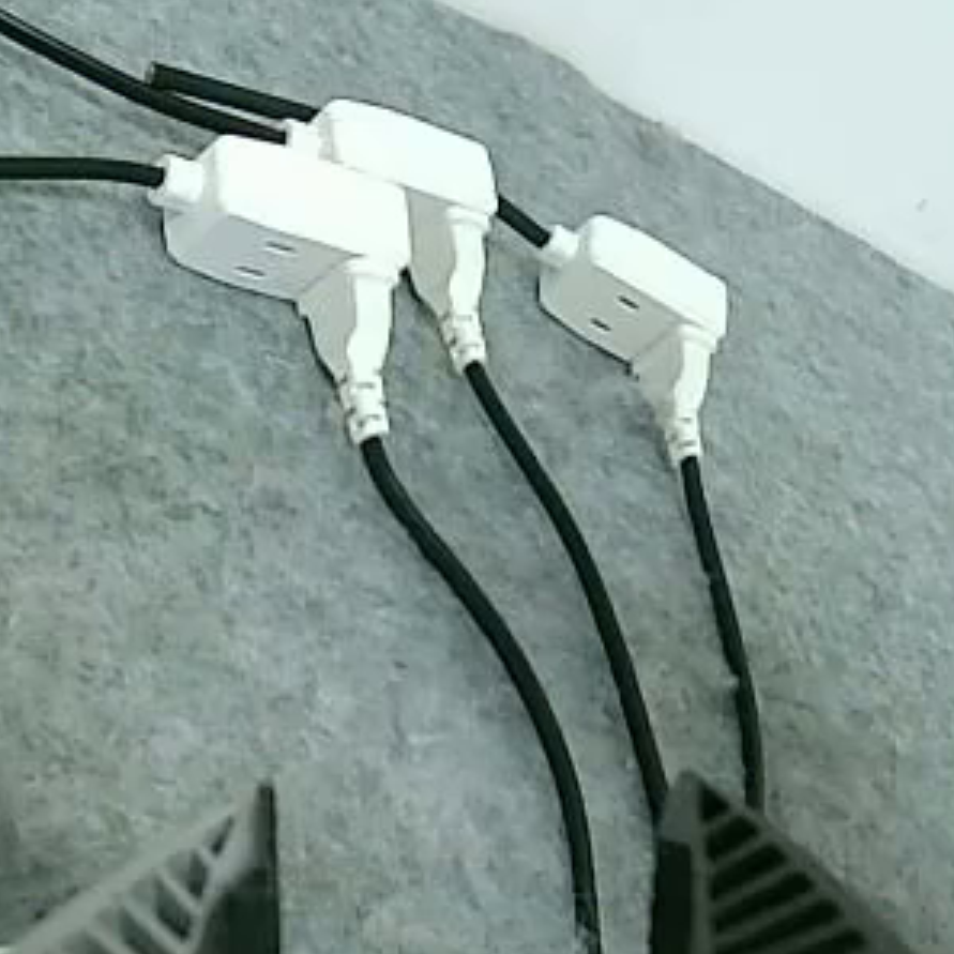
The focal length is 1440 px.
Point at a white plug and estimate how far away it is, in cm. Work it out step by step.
Position in the image: (621, 293)
Edges: (612, 353), (708, 273)
Size in the image = sqrt((708 - 612)^2 + (353 - 273)^2) = 125 px
Real size ≈ 3.6 cm
Depth = focal length * real size / size in the image = 1440 * 3.6 / 125 = 41.5 cm
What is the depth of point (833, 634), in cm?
42.0
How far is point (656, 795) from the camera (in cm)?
31.9
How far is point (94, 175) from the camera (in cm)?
31.0
